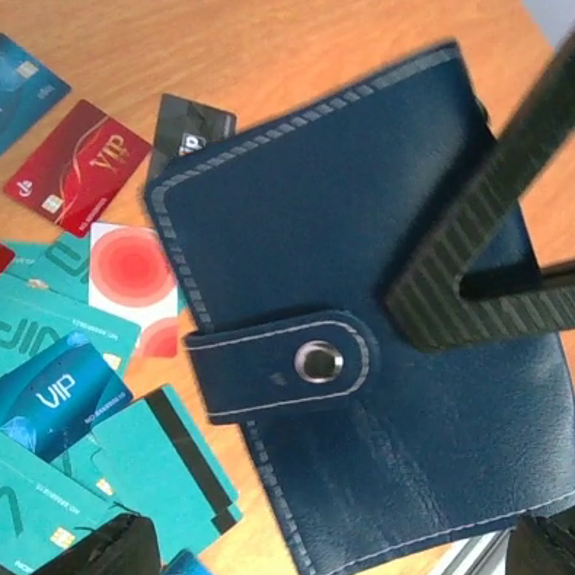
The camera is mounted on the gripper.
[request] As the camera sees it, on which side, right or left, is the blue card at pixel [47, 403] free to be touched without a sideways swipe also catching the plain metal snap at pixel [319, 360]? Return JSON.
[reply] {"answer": "left"}
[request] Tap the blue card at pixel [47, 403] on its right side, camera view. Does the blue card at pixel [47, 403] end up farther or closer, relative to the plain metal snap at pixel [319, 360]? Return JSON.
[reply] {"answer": "farther"}
